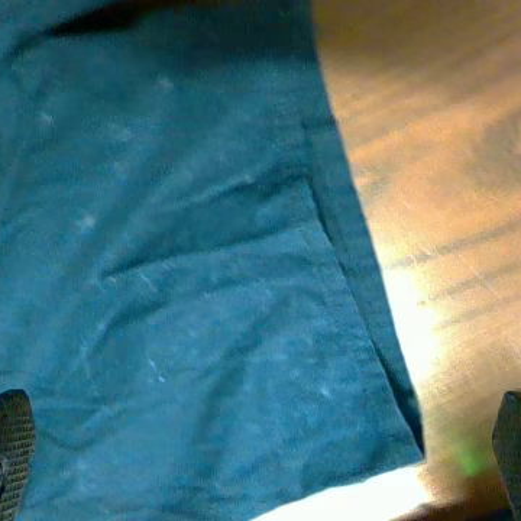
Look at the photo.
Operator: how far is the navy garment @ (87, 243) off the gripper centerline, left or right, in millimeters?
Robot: left 91
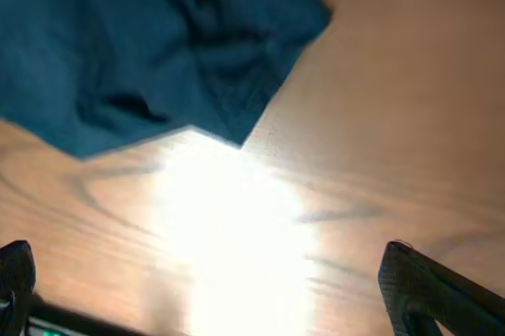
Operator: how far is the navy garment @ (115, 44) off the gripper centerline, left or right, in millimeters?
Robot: left 80
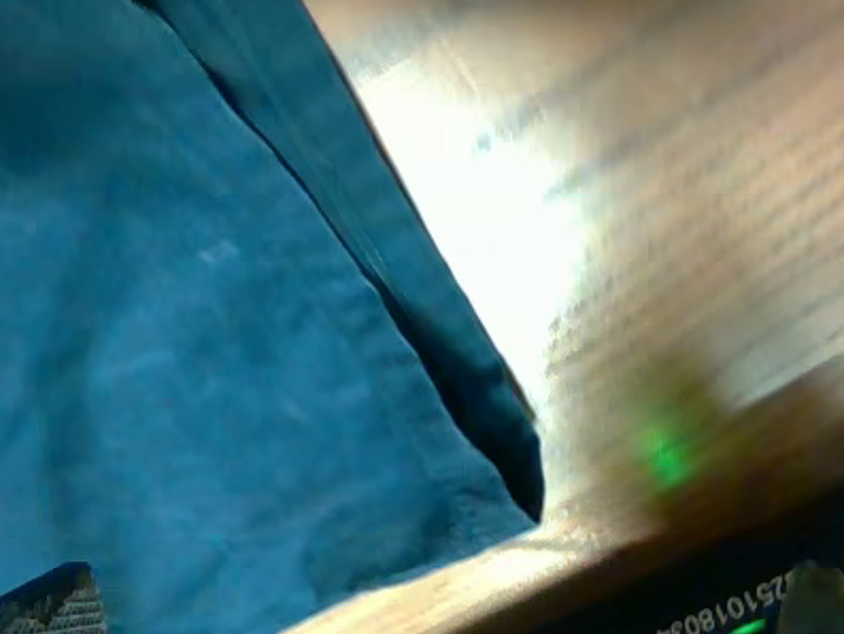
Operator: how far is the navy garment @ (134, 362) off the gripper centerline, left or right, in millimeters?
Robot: left 67
